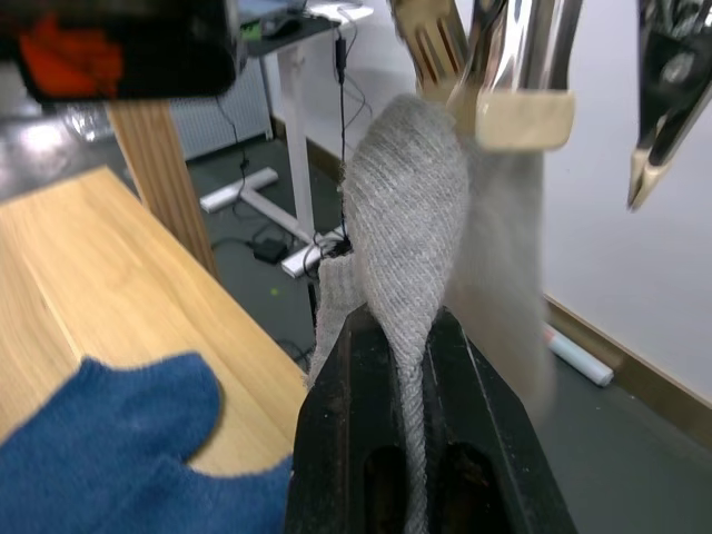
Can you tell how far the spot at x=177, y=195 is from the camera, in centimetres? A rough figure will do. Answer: 44 centimetres
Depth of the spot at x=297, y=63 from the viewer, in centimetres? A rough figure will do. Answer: 101 centimetres
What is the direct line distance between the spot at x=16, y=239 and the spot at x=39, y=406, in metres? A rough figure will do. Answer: 0.20 metres
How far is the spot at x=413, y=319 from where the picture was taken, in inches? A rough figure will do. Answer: 3 inches
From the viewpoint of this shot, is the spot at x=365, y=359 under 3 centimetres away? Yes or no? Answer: no
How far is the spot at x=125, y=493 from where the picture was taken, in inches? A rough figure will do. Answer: 8 inches
